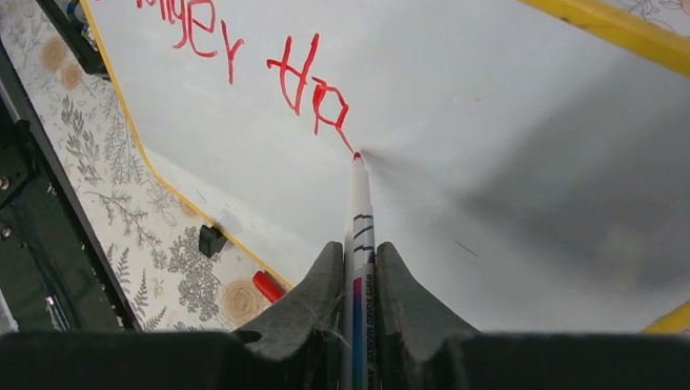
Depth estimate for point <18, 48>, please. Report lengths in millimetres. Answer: 534 mm
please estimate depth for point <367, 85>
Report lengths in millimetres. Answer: 167 mm
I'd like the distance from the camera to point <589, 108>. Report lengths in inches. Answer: 4.6 in
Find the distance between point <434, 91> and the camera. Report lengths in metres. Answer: 0.148 m
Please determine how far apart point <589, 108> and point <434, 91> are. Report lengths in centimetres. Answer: 4.8 cm
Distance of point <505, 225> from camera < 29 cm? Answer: yes
